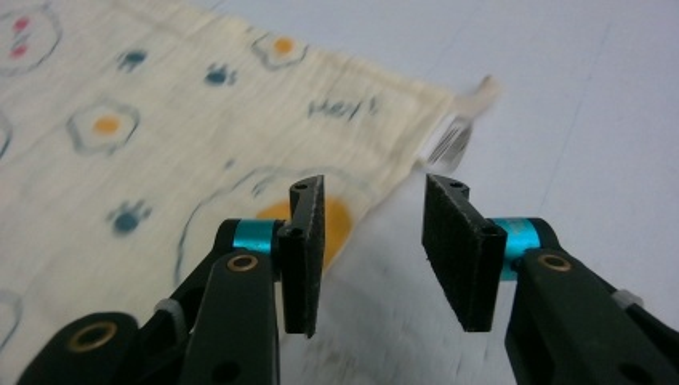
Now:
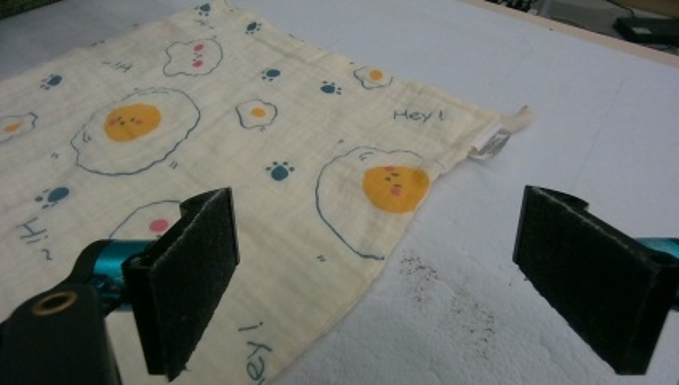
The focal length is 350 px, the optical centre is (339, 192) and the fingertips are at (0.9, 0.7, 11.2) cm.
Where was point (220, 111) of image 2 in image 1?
[45, 127]
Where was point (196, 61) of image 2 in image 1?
[17, 48]
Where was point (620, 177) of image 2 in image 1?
[606, 174]
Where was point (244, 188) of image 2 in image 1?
[65, 255]
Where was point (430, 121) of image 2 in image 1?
[358, 117]
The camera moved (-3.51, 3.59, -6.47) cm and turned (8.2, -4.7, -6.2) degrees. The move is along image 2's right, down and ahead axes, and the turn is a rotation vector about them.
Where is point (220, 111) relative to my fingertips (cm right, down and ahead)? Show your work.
In image 1: (45, 127)
Lens distortion: small
Without the rotation = (45, 127) rotated by (-8.2, 4.7, 6.2) degrees = (102, 153)
Shift in x = 102 − 220 = -118 px
Pixels from centre = 102 − 339 = -237 px
Depth = (focal length × move right − pixels from centre × move ahead) ÷ shift = (350 × (-3.51) − (-237) × (-6.47)) ÷ (-118) = (-1228.5 − 1533.39) ÷ (-118) = -2761.89 ÷ (-118) = 23.4 cm
Right of the camera = (x − centre x) × depth ÷ focal length = (220 − 339) × 23.4 ÷ 350 = -8.0 cm
Down from the camera = (y − centre y) × depth ÷ focal length = (111 − 192) × 23.4 ÷ 350 = -5.4 cm
Offset = (right, down, depth) − fingertips = (-8.0, -5.4, 23.4) − (0.9, 0.7, 11.2) = (-8.9, -6.1, 12.2) cm
Between the fingers? no
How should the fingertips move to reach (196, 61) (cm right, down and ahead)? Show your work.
In image 1: (17, 48)
Lens distortion: small
Without the rotation = (17, 48) rotated by (-8.2, 4.7, 6.2) degrees = (93, 83)
Shift in x = 93 − 196 = -103 px
Pixels from centre = 93 − 339 = -246 px
Depth = (focal length × move right − pixels from centre × move ahead) ÷ shift = (350 × (-3.51) − (-246) × (-6.47)) ÷ (-103) = (-1228.5 − 1591.62) ÷ (-103) = -2820.12 ÷ (-103) = 27.4 cm
Right of the camera = (x − centre x) × depth ÷ focal length = (196 − 339) × 27.4 ÷ 350 = -11.2 cm
Down from the camera = (y − centre y) × depth ÷ focal length = (61 − 192) × 27.4 ÷ 350 = -10.3 cm
Offset = (right, down, depth) − fingertips = (-11.2, -10.3, 27.4) − (0.9, 0.7, 11.2) = (-12.1, -11.0, 16.2) cm
Between the fingers? no
